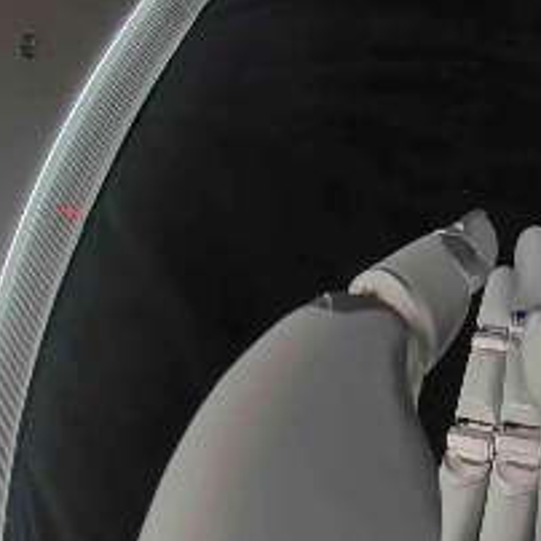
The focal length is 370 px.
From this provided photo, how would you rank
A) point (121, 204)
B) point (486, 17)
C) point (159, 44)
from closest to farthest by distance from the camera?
point (486, 17) → point (121, 204) → point (159, 44)

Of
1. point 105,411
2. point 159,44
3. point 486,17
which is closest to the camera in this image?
point 486,17

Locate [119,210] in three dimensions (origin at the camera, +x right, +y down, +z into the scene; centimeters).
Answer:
(-53.9, -18.0, 129.0)

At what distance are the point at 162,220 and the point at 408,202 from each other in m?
0.717

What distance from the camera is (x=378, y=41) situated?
2.917 ft

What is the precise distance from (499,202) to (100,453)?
1022 mm

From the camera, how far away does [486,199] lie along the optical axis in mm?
554

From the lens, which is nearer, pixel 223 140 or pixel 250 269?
pixel 250 269

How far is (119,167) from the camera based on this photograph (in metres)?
1.451

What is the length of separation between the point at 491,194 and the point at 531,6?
0.486m

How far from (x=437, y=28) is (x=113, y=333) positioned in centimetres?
106.0

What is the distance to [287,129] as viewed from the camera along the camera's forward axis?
922 mm

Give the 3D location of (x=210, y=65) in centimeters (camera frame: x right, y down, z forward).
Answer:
(-25.8, -61.6, 136.6)

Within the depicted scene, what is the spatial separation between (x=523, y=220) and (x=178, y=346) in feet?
2.420

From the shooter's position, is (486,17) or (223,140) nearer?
(486,17)

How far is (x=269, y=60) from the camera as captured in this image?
113.7 cm

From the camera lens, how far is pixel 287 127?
92.7 cm

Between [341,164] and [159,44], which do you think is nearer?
[341,164]

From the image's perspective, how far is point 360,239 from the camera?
2.192 feet

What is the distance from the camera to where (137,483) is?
2.532 ft

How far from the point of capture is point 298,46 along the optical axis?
1.081m

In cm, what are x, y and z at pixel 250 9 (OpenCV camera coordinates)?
(-13.8, -85.5, 143.5)

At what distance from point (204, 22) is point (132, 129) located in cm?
52.0
